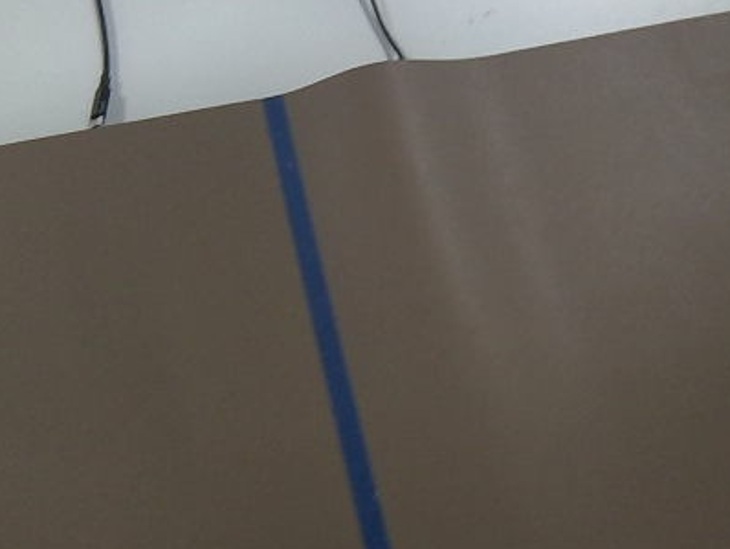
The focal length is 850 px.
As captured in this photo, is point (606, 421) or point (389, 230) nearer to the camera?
point (606, 421)

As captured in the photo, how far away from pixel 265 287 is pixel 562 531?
0.161 meters

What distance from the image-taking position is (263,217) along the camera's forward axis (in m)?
0.387

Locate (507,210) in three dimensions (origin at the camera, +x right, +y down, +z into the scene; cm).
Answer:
(6.4, -2.9, 38.3)

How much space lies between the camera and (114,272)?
0.380m

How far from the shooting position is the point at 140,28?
1.814ft

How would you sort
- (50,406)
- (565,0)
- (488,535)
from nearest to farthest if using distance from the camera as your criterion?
(488,535) < (50,406) < (565,0)

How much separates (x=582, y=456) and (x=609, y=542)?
3.5 cm

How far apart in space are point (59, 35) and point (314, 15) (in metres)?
0.163

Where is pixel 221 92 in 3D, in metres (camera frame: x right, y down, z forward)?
(-0.089, -0.113, 0.534)

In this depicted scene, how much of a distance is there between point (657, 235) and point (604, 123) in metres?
0.060

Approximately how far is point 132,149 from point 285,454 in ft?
0.525

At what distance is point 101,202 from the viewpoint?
0.392m

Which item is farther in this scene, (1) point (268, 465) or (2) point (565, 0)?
(2) point (565, 0)

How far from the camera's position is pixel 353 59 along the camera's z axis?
53.9 centimetres

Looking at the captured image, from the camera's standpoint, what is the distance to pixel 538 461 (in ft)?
1.131

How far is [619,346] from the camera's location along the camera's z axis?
0.360m

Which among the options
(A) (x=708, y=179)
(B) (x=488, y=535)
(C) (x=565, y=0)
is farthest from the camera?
(C) (x=565, y=0)

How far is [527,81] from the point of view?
1.328 ft

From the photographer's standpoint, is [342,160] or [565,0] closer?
[342,160]

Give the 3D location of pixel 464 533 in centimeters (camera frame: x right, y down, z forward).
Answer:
(4.0, 10.3, 33.6)

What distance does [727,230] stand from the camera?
0.376 m

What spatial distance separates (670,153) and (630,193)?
1.14 inches
